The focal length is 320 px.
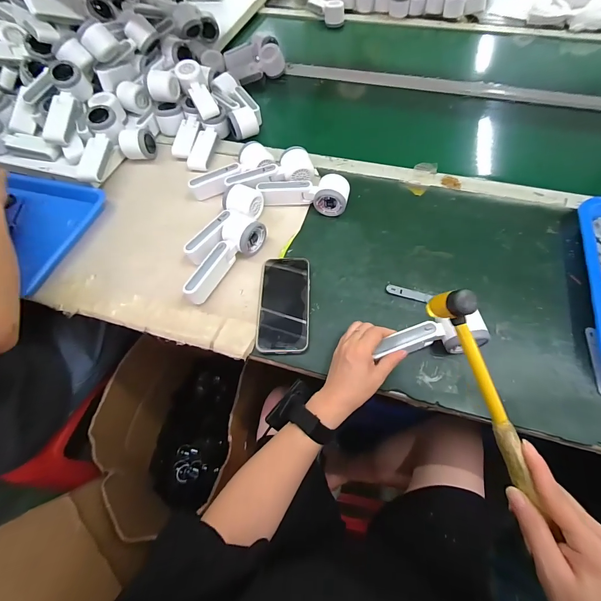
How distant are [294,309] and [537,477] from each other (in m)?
0.341

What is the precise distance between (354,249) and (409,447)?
1.430 feet

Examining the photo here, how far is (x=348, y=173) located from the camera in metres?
0.635

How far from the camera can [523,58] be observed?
3.169ft

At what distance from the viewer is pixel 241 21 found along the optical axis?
99.2 cm

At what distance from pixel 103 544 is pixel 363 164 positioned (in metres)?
0.914

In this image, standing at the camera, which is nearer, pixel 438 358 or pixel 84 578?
pixel 438 358

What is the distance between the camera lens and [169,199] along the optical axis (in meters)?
0.643

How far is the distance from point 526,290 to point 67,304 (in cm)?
73.8

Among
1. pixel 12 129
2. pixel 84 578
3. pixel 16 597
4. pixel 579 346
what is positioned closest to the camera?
pixel 579 346

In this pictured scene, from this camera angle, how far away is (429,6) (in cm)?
93.5

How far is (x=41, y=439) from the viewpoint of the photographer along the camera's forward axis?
65.8 cm

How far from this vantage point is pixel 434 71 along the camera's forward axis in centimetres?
102.8

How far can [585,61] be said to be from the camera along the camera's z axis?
3.040ft

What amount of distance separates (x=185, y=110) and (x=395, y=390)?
0.741 m

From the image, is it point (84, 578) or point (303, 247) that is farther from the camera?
point (84, 578)

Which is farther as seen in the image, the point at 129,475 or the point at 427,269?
the point at 129,475

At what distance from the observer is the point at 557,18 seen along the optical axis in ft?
2.827

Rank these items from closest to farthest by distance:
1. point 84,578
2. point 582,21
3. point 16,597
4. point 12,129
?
point 16,597
point 84,578
point 12,129
point 582,21

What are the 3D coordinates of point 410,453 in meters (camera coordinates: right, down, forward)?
(0.231, 0.316, 0.664)

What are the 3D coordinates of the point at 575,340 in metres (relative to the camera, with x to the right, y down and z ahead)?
(0.398, 0.057, 0.436)

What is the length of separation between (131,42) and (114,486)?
1023 mm

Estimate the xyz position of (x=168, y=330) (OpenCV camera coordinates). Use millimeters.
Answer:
(-205, 45, 517)
